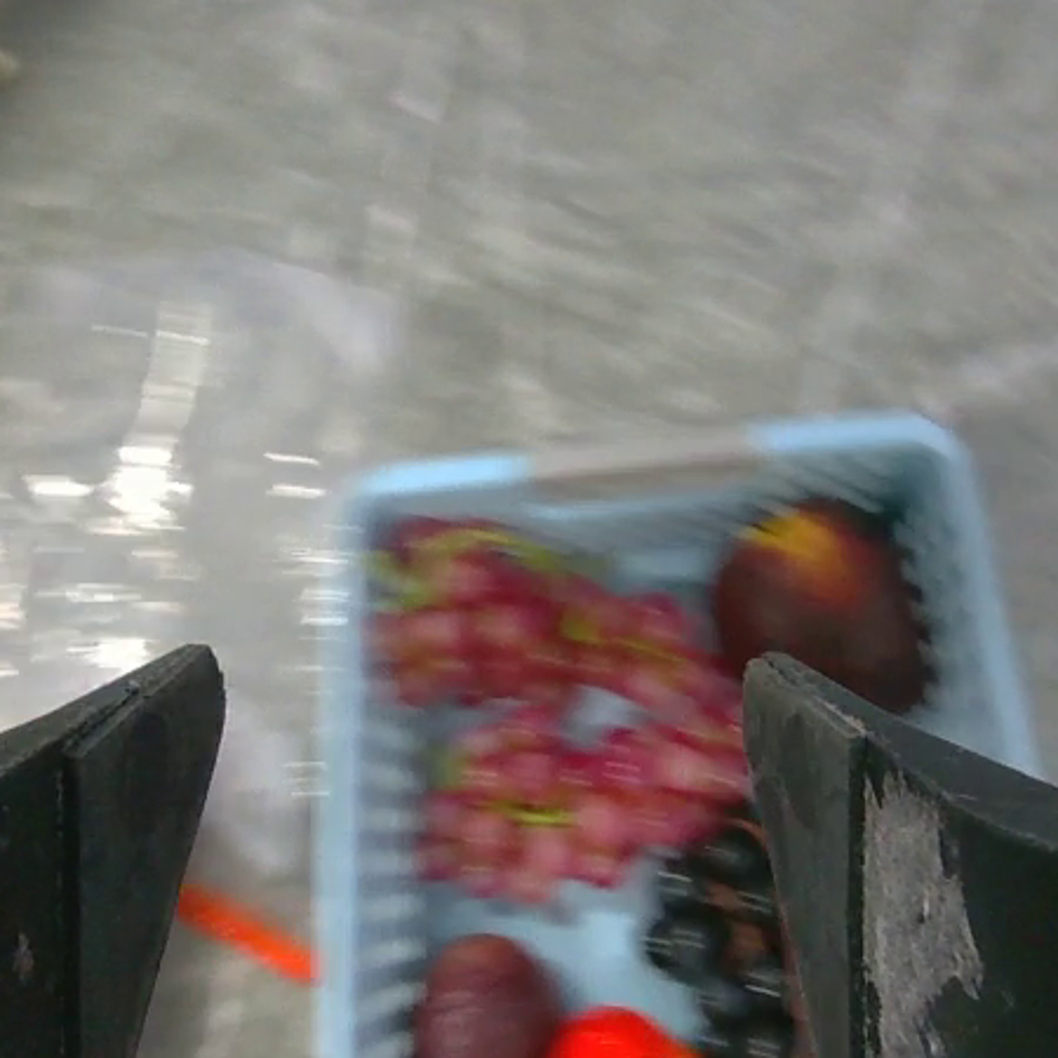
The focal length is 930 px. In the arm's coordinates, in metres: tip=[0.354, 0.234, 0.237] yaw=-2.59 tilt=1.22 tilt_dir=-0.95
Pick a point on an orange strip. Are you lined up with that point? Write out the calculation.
Orange strip: at (203, 911)
Where the gripper would land if lowered straight down: (603, 777)
Gap right in the image ≈ -0.166 m
Gap up in the image ≈ -0.048 m
Image right, in the arm's axes = (cos(yaw), sin(yaw)) = (cos(-2.59), sin(-2.59)) = (-0.852, -0.524)
Image up, in the arm's axes = (-sin(yaw), cos(yaw)) = (0.524, -0.852)
Move = gap right × image right + gap up × image up = -0.166 × (-0.852, -0.524) + (-0.048) × (0.524, -0.852) = (0.116, 0.128) m
New position = tip + move = (0.354, 0.234) + (0.116, 0.128) = (0.470, 0.362) m
Distance to move = √(0.116² + 0.128²) = 0.173 m
Lined up (within 0.02 m)? 0.173 ≥ 0.02, so no
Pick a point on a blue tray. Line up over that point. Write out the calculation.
Blue tray: at (657, 504)
Where the gripper would land if lowered straight down: (603, 777)
Gap right in the image ≈ 0.023 m
Gap up in the image ≈ 0.096 m
Image right, in the arm's axes = (cos(yaw), sin(yaw)) = (cos(-2.59), sin(-2.59)) = (-0.852, -0.524)
Image up, in the arm's axes = (-sin(yaw), cos(yaw)) = (0.524, -0.852)
Move = gap right × image right + gap up × image up = 0.023 × (-0.852, -0.524) + 0.096 × (0.524, -0.852) = (0.031, -0.094) m
New position = tip + move = (0.354, 0.234) + (0.031, -0.094) = (0.385, 0.140) m
Distance to move = √(0.031² + (-0.094)²) = 0.099 m
Lined up already (within 0.02 m)? 0.099 ≥ 0.02, so no
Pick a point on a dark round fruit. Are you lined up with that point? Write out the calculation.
Dark round fruit: at (737, 859)
Where the gripper would land if lowered straight down: (603, 777)
Gap right in the image ≈ 0.044 m
Gap up in the image ≈ -0.028 m
Image right, in the arm's axes = (cos(yaw), sin(yaw)) = (cos(-2.59), sin(-2.59)) = (-0.852, -0.524)
Image up, in the arm's axes = (-sin(yaw), cos(yaw)) = (0.524, -0.852)
Move = gap right × image right + gap up × image up = 0.044 × (-0.852, -0.524) + (-0.028) × (0.524, -0.852) = (-0.052, 0.001) m
New position = tip + move = (0.354, 0.234) + (-0.052, 0.001) = (0.302, 0.235) m
Distance to move = √((-0.052)² + 0.001²) = 0.052 m
Lined up (within 0.02 m)? 0.052 ≥ 0.02, so no
